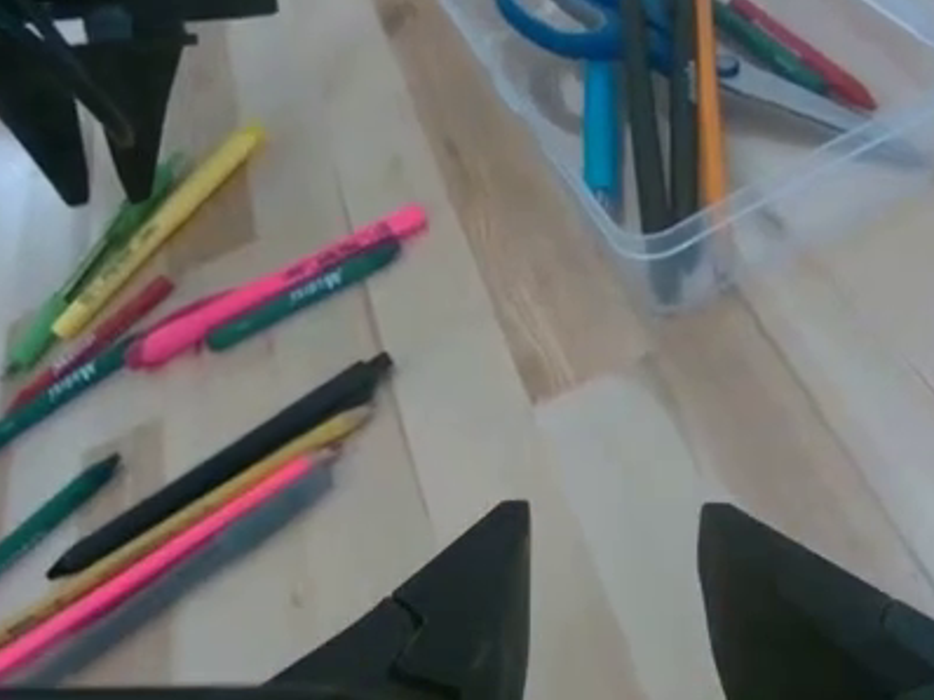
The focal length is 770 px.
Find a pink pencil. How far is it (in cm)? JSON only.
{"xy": [174, 337], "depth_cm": 31.2}
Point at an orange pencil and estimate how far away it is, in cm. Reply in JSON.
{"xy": [712, 125], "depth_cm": 27.2}
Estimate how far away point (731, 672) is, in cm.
9.3
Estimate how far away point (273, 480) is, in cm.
26.4
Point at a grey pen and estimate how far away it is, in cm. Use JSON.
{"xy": [247, 534], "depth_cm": 26.2}
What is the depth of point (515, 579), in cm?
8.4
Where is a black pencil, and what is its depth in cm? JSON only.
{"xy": [346, 393], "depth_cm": 27.4}
